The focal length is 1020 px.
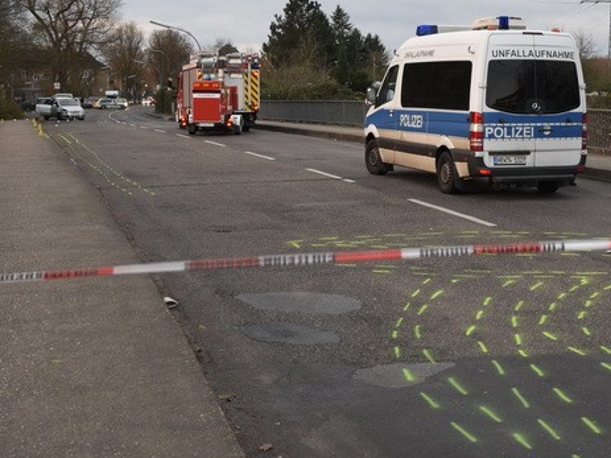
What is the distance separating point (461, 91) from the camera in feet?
50.5

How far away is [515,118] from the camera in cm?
1494

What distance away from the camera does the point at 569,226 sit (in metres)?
12.2

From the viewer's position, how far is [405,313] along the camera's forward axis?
304 inches

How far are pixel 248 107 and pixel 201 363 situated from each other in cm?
3494

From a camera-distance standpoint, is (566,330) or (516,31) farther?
(516,31)

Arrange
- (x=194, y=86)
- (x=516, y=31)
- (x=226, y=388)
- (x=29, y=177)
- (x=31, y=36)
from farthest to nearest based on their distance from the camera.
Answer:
1. (x=31, y=36)
2. (x=194, y=86)
3. (x=29, y=177)
4. (x=516, y=31)
5. (x=226, y=388)

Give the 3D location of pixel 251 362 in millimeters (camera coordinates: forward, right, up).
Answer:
(6569, -334, -844)

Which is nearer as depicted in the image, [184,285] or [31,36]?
[184,285]

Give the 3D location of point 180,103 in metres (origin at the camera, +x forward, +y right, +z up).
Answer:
(44.20, -5.23, 5.32)

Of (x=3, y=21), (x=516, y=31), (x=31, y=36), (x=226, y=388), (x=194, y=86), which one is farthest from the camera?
(x=31, y=36)

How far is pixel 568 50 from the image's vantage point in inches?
600

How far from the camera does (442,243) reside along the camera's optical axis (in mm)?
11011

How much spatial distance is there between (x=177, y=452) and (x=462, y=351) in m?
2.35

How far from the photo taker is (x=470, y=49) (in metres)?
15.2

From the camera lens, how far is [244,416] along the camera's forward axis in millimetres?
5512

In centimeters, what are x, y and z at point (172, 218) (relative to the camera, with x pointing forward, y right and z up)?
(1362, -171, 14)

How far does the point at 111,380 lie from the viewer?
605cm

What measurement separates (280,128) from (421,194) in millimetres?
27388

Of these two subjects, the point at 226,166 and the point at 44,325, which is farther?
the point at 226,166

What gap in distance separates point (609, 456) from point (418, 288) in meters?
4.00

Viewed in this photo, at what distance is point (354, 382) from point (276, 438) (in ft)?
3.24

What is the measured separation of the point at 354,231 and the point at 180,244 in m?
2.03
